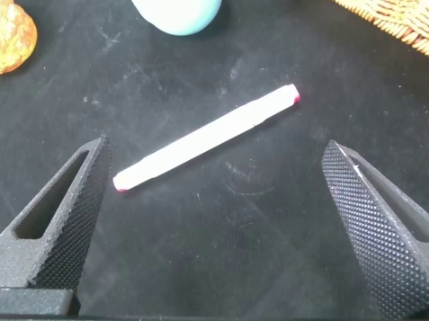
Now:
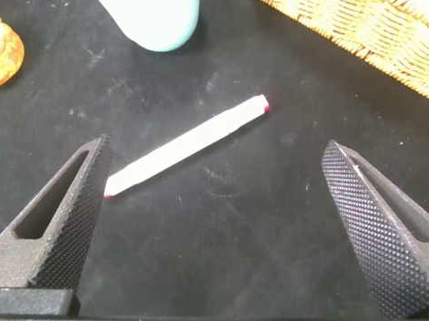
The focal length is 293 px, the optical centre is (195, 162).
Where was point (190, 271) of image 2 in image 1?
[207, 273]
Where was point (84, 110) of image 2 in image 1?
[99, 97]
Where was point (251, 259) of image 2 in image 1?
[274, 263]
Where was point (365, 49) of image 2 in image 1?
[414, 34]
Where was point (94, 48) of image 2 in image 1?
[110, 31]
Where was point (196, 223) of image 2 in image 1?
[215, 222]
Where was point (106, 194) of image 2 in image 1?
[120, 188]
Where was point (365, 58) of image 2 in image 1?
[413, 44]
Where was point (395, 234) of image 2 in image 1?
on the gripper
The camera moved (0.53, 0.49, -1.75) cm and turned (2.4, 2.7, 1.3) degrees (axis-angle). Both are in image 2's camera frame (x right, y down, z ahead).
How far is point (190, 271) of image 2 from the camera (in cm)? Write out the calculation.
In image 1: (207, 273)
Lens distortion: small
With the camera's turn undone = (207, 273) rotated by (-2.4, -2.7, -1.3) degrees = (196, 287)
Parallax in y = 287 - 271 = 16 px
Pixels from centre = 287 - 162 = 125 px
Depth = (focal length * move down - pixels from centre * move ahead) / parallax = (293 * 0.49 - 125 * (-1.75)) / 16 = (143.57 - (-218.75)) / 16 = 362.32 / 16 = 22.6 cm
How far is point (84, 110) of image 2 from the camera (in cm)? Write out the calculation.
In image 1: (99, 97)
Lens distortion: small
With the camera's turn undone = (99, 97) rotated by (-2.4, -2.7, -1.3) degrees = (83, 111)
Parallax in x = 83 - 84 = -1 px, too small to triangulate
Depth by eye ~ 28.0 cm
